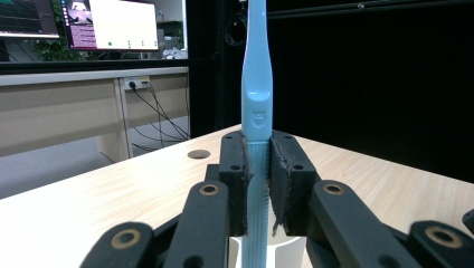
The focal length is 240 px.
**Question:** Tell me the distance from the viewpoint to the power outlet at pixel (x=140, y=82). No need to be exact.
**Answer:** Close to 148 cm.

